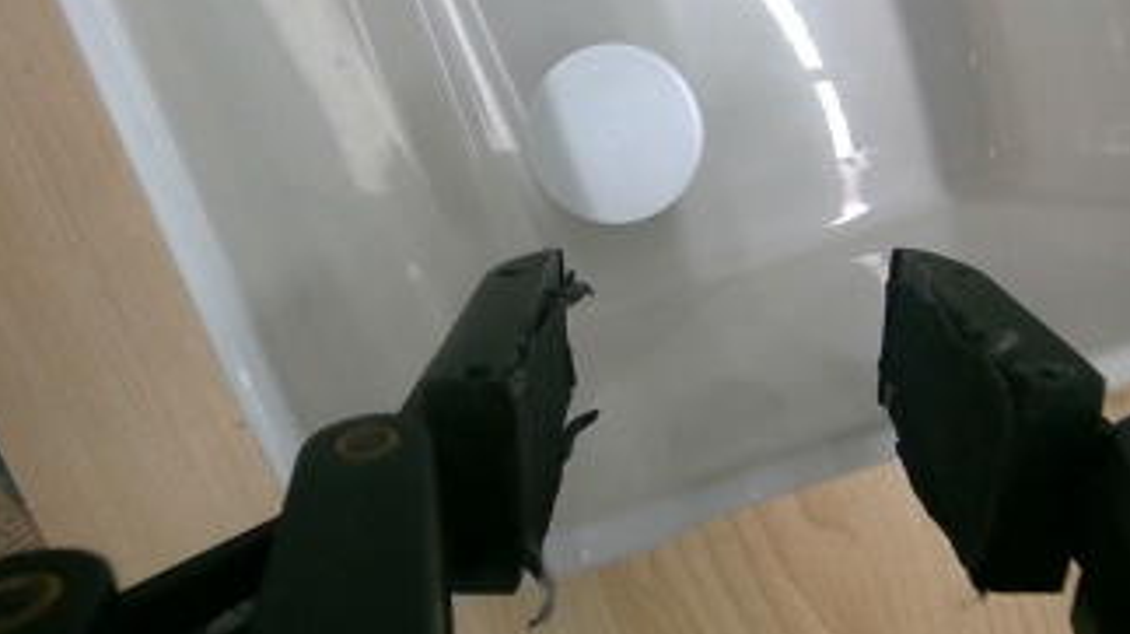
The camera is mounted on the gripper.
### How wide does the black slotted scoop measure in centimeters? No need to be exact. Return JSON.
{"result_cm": null}

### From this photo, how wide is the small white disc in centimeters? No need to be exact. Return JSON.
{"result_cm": 4}

